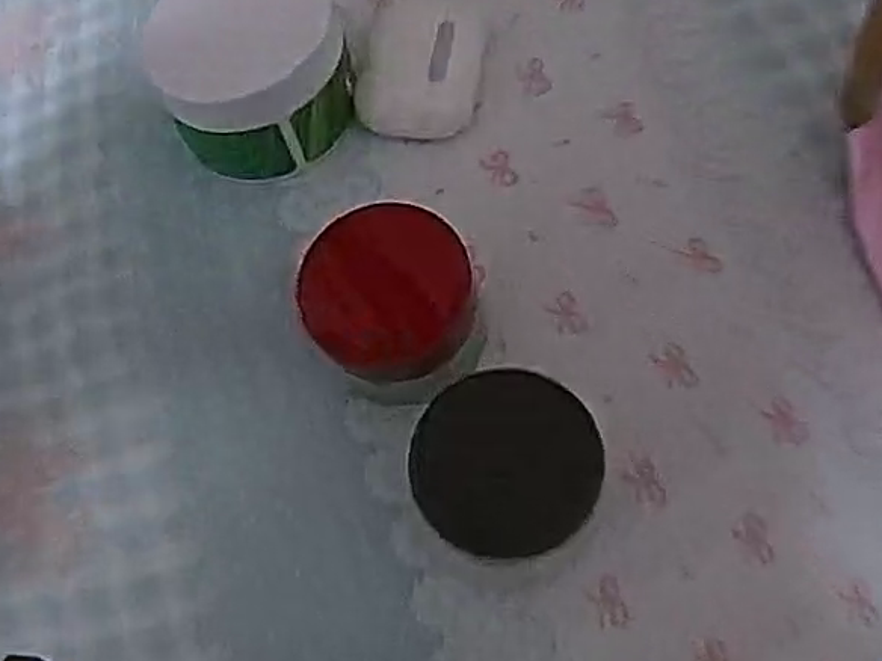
Query: Which side should I shove the white lid from, left or right, so it slides out of the frame across the closer side edge?
Options: left | right
Result: right
Query: If a sideways scanning beam hits the red-lidded jar after the white lid, is it travelling toward the right or left?
Options: right | left
Result: right
